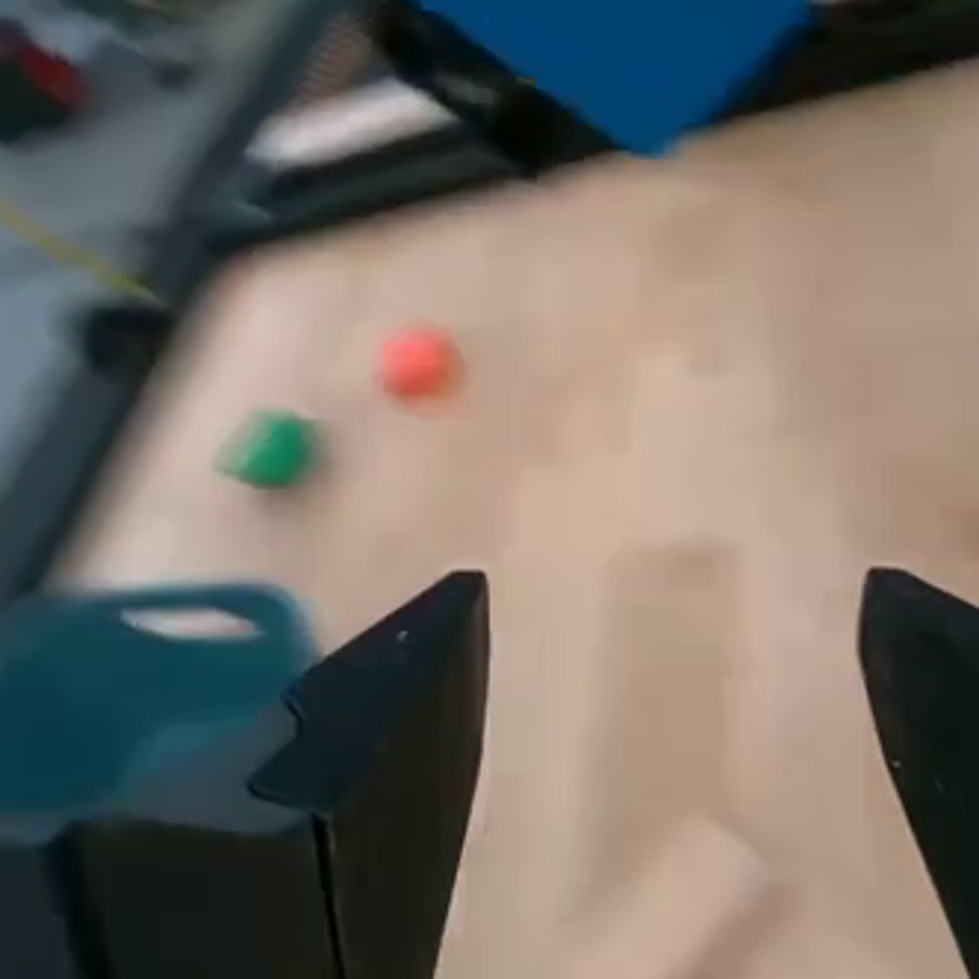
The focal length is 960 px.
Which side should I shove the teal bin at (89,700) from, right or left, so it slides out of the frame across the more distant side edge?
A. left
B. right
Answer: A
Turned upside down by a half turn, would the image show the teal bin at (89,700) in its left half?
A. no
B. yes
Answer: A
